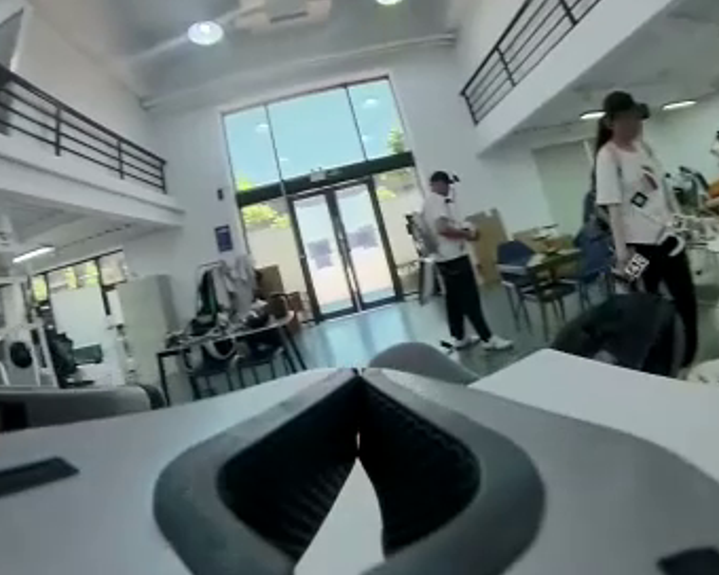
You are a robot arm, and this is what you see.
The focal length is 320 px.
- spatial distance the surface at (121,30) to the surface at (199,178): 2.75 metres.
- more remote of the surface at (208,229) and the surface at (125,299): The surface at (208,229).
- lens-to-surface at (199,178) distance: 5.05 metres.
